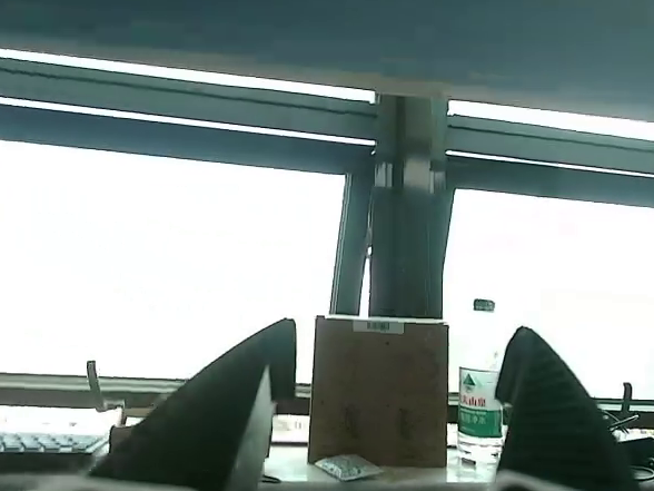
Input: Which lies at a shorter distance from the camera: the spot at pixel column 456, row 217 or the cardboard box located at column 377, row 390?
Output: The cardboard box located at column 377, row 390 sits closer.
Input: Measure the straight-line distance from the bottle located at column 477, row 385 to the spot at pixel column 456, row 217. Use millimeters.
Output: roughly 300 millimeters
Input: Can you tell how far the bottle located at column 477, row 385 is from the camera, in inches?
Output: I'd say 26.4 inches.
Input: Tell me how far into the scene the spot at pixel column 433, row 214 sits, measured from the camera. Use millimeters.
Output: 746 millimeters.
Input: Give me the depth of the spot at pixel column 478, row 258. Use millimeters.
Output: It's roughly 863 millimeters from the lens.
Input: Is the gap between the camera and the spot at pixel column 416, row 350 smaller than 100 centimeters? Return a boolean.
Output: true
